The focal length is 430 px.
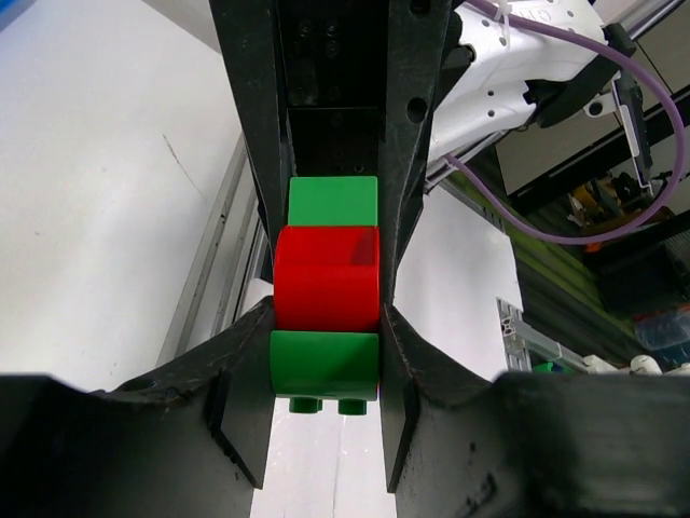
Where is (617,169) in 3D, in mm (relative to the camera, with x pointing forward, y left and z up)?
(4979, -3235, 1103)

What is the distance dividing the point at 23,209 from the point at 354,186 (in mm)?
368

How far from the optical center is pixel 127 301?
398 mm

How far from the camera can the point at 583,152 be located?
3.17 metres

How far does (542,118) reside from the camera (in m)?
0.45

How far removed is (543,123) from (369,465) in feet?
1.42

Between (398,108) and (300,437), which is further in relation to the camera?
(300,437)

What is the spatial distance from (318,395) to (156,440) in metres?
0.08

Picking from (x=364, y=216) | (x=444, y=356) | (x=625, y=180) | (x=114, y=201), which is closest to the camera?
(x=444, y=356)

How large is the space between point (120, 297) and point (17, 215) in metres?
0.11

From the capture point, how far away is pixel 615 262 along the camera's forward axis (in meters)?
4.10

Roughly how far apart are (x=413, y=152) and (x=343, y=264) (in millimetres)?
56

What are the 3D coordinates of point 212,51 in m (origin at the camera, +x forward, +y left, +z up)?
(0.639, 0.201, 0.322)

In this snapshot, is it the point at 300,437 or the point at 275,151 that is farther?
the point at 300,437

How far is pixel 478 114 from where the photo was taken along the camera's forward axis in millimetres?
438

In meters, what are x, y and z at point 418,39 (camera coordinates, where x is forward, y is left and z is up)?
(0.146, -0.026, 0.078)

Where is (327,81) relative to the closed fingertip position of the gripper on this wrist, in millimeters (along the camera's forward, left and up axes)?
(23, 1, 91)

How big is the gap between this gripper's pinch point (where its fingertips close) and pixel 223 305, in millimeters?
346

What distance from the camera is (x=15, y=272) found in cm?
35.1

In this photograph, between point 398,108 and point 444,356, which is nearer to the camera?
point 444,356

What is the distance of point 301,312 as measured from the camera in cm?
13.0

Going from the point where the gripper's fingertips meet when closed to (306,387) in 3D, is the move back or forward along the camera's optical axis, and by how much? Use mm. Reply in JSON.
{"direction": "back", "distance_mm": 24}

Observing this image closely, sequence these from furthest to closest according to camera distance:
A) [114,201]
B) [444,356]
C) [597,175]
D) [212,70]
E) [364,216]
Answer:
[597,175], [212,70], [114,201], [364,216], [444,356]

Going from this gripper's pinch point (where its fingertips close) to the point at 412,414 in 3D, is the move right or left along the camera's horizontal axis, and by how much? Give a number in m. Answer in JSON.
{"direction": "right", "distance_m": 0.018}

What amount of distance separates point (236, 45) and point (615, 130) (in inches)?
140.85

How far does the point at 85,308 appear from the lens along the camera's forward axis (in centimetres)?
37.3

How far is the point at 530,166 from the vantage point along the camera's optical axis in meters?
3.51
